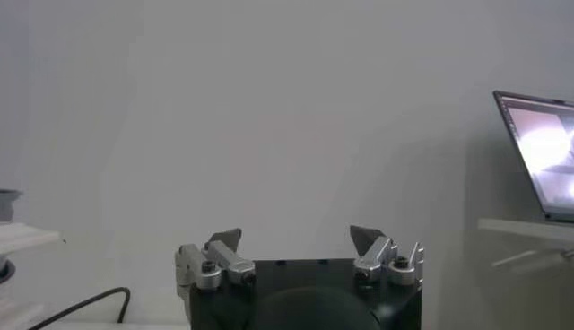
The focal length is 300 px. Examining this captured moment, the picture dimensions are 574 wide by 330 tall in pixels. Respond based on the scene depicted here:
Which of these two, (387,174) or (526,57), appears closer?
(387,174)

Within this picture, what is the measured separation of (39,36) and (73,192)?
28.2 cm

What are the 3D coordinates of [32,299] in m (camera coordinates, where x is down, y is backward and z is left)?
(0.212, -0.480, 0.420)

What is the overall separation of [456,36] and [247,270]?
683 millimetres

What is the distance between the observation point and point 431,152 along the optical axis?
58.3 centimetres

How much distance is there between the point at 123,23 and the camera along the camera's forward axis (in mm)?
533

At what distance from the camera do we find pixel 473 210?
582 mm

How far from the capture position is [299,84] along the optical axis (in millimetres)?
561

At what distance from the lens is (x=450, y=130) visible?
23.34 inches

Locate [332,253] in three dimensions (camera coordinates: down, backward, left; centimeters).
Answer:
(15.2, -54.0, -7.9)

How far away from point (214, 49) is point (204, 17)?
0.066 meters

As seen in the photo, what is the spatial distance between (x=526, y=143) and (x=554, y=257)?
0.650 ft

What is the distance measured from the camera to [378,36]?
0.592m

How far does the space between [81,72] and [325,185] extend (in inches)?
18.90

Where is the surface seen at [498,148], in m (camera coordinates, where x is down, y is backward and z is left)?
(-0.045, -0.603, -0.431)

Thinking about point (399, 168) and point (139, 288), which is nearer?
point (139, 288)

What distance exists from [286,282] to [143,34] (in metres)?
0.557

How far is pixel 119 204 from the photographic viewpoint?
0.507 m

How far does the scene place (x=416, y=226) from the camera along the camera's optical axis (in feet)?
1.851

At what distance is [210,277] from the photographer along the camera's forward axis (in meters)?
0.146

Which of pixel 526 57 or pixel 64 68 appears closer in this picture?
pixel 64 68
